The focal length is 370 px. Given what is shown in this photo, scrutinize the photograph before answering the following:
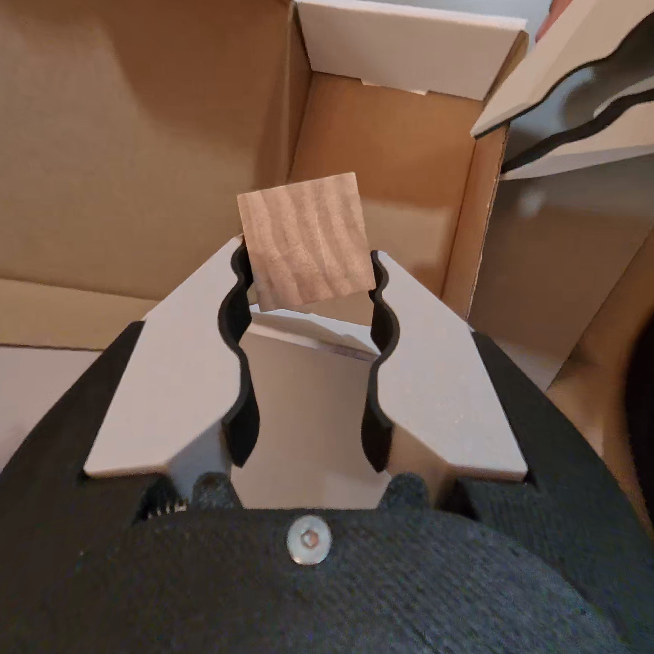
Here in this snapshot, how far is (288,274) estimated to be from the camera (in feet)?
0.39

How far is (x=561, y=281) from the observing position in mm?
203

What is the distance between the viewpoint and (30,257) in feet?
0.38

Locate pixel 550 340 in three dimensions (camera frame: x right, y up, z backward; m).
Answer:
(0.119, -0.006, -0.206)

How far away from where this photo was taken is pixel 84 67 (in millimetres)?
112

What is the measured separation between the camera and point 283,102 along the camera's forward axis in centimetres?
17.5

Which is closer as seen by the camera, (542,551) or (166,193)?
(542,551)

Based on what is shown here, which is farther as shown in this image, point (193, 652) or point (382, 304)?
point (382, 304)

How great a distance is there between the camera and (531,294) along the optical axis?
0.673ft

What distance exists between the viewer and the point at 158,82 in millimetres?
127

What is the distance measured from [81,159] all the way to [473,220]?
165 millimetres

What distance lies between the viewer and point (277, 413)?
228 mm

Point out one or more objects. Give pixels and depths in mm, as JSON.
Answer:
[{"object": "open box", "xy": [391, 176], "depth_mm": 209}, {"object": "cube", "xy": [306, 241], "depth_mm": 117}]

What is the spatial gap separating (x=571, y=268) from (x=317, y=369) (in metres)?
0.15

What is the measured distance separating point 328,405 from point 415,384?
0.486ft

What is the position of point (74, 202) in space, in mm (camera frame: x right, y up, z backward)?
(-86, 43, -121)

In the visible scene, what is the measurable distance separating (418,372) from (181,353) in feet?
0.17

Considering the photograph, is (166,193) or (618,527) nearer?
(618,527)
